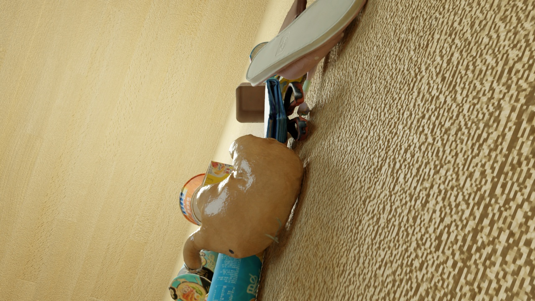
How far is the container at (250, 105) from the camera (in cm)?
95.1
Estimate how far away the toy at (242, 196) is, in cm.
53.5
